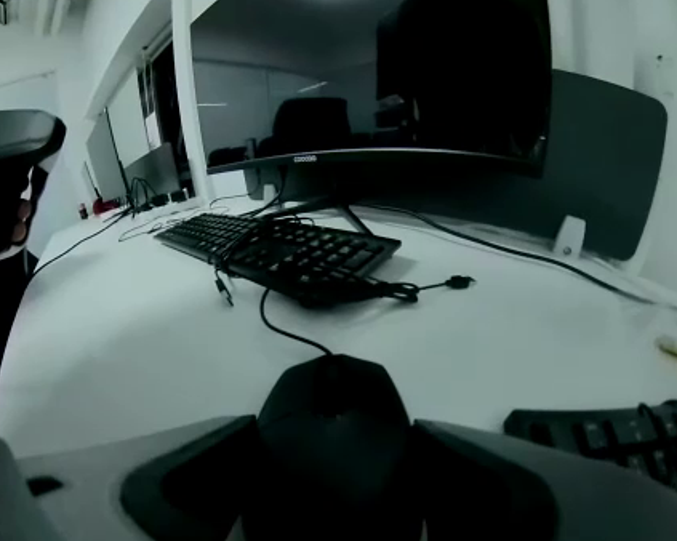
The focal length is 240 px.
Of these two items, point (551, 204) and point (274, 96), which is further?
point (274, 96)

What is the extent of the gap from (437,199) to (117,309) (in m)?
0.477

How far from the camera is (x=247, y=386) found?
0.132 m

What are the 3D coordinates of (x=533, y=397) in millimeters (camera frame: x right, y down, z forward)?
(115, 71, 106)

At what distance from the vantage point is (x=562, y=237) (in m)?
0.279

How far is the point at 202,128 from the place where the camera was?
18.77 inches

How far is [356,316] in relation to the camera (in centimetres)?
18.6

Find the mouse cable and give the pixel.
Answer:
(293, 336)

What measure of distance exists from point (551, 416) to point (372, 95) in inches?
13.69

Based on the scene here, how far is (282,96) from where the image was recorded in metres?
0.340

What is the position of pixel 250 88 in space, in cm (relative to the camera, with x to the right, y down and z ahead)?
(-15.0, -31.8, 36.5)

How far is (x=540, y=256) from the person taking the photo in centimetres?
25.5

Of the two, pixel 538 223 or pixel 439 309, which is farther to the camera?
pixel 538 223

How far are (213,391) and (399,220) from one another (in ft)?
1.190

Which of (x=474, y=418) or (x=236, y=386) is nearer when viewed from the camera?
(x=474, y=418)

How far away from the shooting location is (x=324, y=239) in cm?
26.6

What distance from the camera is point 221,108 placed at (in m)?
0.421

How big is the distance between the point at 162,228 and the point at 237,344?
55.6 cm
